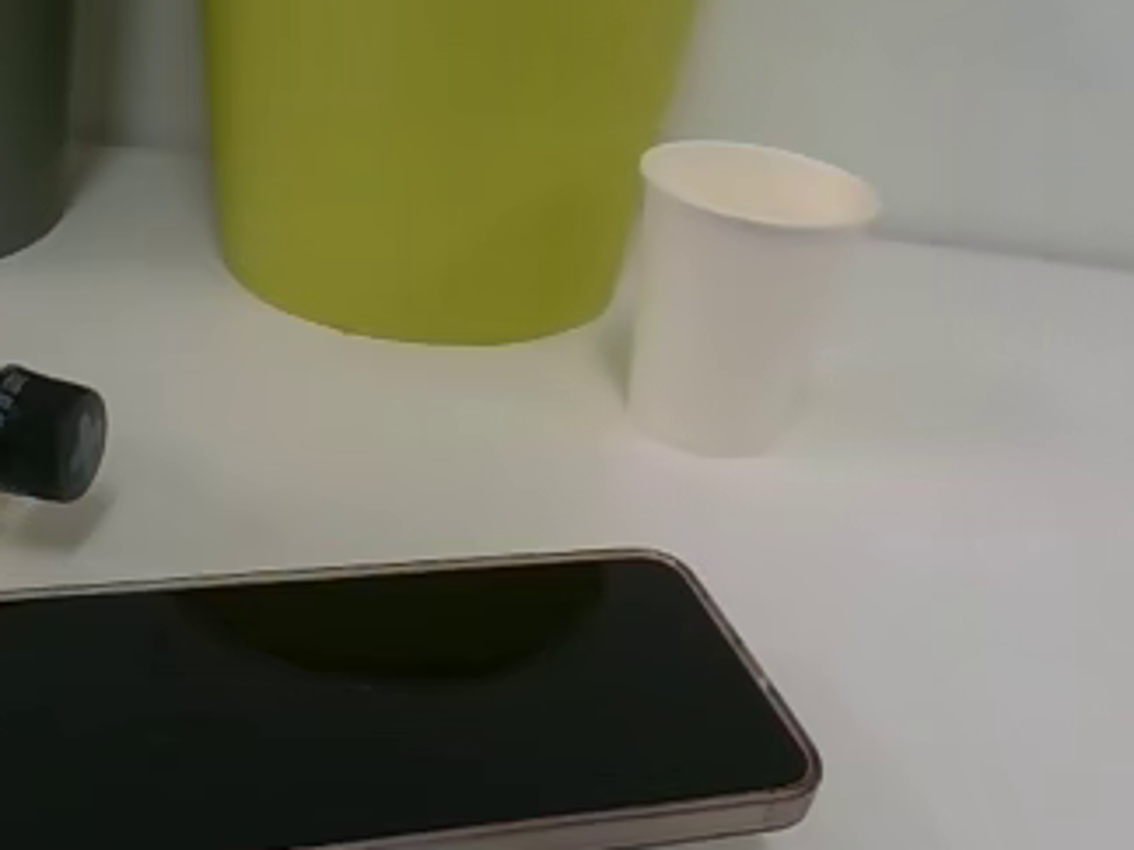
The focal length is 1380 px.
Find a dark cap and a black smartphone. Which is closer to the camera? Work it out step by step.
Dark cap: pixel (26, 435), depth: about 33.2 cm
Black smartphone: pixel (75, 753), depth: about 24.2 cm
Comparison: 24.2 < 33.2
Closer to the camera: black smartphone
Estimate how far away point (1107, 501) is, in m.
0.444
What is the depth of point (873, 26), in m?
0.580
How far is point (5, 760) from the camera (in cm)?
23.8
